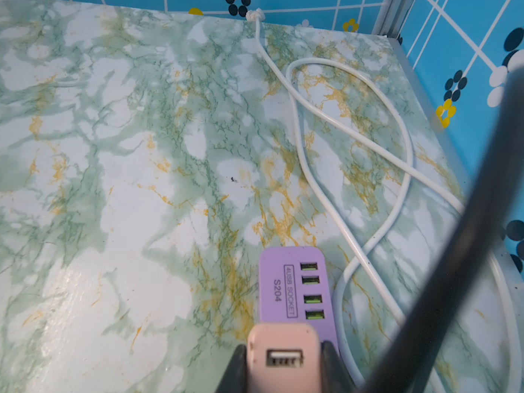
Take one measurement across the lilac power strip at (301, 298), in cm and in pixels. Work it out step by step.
Actual size ~ 4.9 cm
Opposite edges: (259, 299), (330, 298)
Size in pixels = sqrt((330 - 259)**2 + (299 - 298)**2) = 71 px
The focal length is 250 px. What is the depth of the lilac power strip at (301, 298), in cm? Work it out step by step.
Depth = focal length * actual size / size in pixels = 250 * 4.9 / 71 = 17.3 cm
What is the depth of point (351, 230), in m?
0.241
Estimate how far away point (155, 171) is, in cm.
24.7
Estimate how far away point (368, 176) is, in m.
0.281
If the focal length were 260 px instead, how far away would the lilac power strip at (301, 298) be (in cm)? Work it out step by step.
Depth = focal length * actual size / size in pixels = 260 * 4.9 / 71 = 17.9 cm
